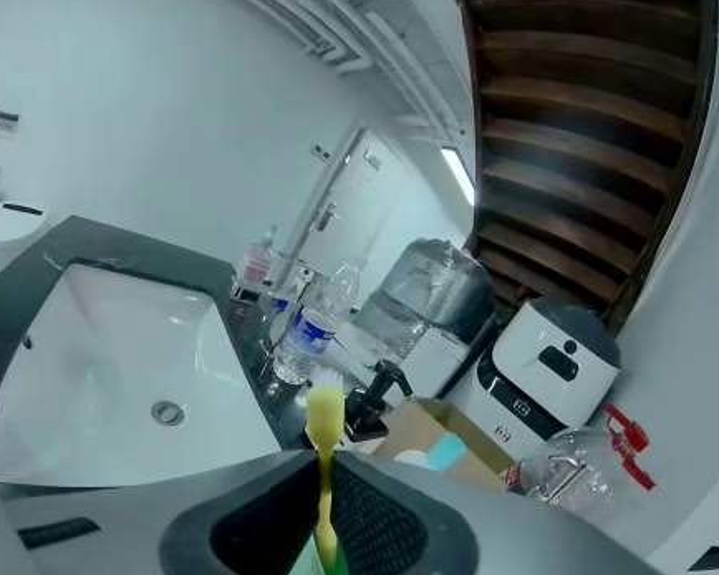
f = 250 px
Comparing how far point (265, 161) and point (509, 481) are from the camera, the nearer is point (509, 481).
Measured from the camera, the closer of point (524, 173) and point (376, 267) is point (524, 173).
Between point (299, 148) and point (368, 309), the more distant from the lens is point (299, 148).
